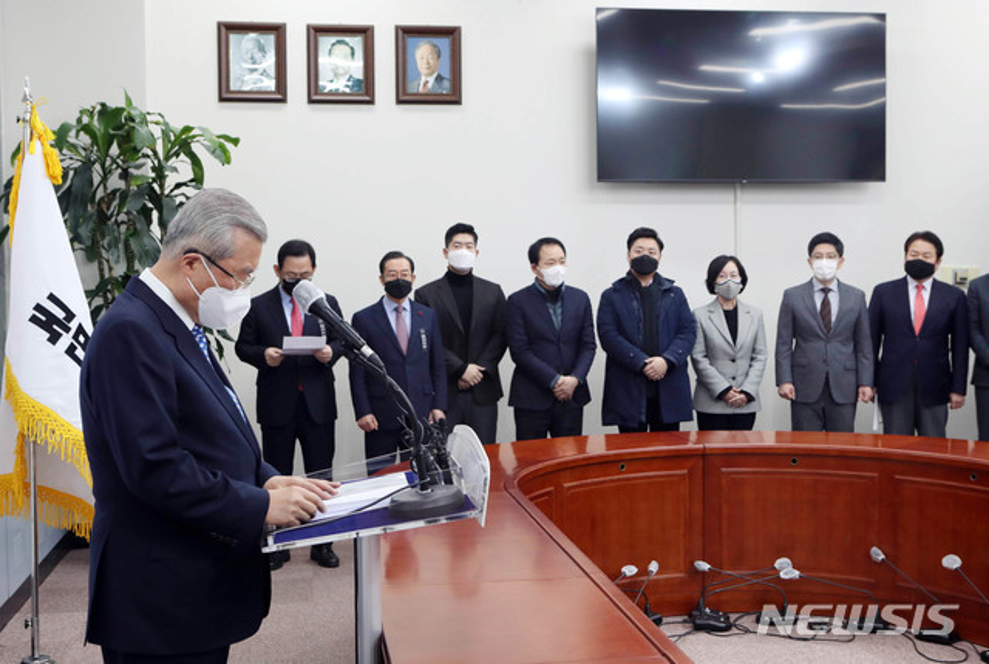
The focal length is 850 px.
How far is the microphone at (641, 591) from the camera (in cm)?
319.1
